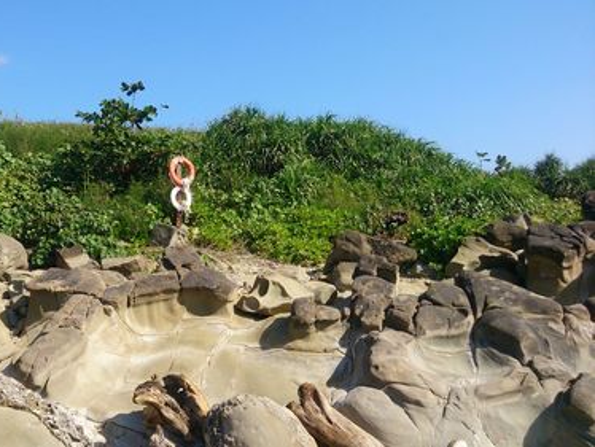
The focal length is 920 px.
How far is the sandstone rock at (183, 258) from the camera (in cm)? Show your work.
Edges: (162, 261), (199, 255)
Physical size: about 28.6 cm
Size in pixels = sqrt((199 - 162)^2 + (261 - 255)^2) = 37 px
Depth = focal length * physical size / size in pixels = 920 * 28.6 / 37 = 711.1 cm
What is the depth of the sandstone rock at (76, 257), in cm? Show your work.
Edges: (56, 264), (97, 263)
Physical size: about 34.8 cm
Size in pixels = sqrt((97 - 56)^2 + (264 - 263)^2) = 41 px
Depth = focal length * physical size / size in pixels = 920 * 34.8 / 41 = 780.9 cm
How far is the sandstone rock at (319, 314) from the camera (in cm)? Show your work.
Edges: (290, 313), (341, 313)
Physical size: about 32.8 cm
Size in pixels = 341 - 290 = 51 px
Depth = focal length * physical size / size in pixels = 920 * 32.8 / 51 = 591.7 cm
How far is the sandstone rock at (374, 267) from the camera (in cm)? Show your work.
Edges: (356, 265), (399, 273)
Physical size: about 31.6 cm
Size in pixels = sqrt((399 - 356)^2 + (273 - 265)^2) = 44 px
Depth = focal length * physical size / size in pixels = 920 * 31.6 / 44 = 660.7 cm
